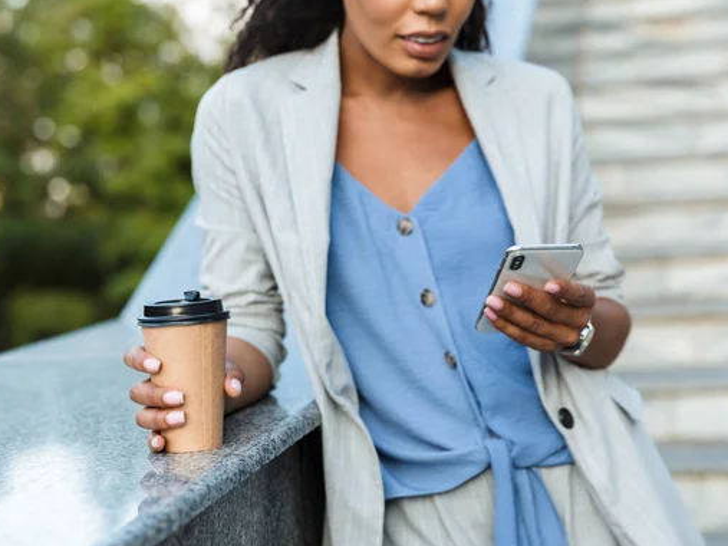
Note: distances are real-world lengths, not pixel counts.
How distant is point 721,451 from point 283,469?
2.39 metres

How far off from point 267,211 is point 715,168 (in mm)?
3946

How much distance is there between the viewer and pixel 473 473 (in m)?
1.95

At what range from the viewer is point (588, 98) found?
20.5 ft

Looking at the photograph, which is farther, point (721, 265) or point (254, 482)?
point (721, 265)

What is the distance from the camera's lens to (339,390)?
1.96 metres

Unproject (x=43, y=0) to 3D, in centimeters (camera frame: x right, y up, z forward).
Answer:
(-469, 398, 1716)

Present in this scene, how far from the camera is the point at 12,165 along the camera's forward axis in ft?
49.4

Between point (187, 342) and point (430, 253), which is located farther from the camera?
point (430, 253)

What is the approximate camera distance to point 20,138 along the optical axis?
17263 millimetres

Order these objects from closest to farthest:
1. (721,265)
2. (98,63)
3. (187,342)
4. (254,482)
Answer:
(187,342)
(254,482)
(721,265)
(98,63)

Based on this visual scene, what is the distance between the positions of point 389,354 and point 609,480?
42 centimetres

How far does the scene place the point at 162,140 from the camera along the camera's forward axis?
13.4 meters

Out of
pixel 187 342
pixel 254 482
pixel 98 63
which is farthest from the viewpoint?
pixel 98 63

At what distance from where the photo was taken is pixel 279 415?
193 centimetres

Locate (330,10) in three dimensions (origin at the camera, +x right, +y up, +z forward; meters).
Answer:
(-0.06, 0.51, 2.31)

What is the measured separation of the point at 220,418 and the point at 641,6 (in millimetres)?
6324

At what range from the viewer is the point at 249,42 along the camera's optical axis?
2.37 meters

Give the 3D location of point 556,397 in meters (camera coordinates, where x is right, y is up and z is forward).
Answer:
(0.33, -0.21, 2.01)

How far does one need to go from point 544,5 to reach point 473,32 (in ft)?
17.5

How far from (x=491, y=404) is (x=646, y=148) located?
3.97 meters

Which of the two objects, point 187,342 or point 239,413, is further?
point 239,413

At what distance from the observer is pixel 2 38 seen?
45.1 ft
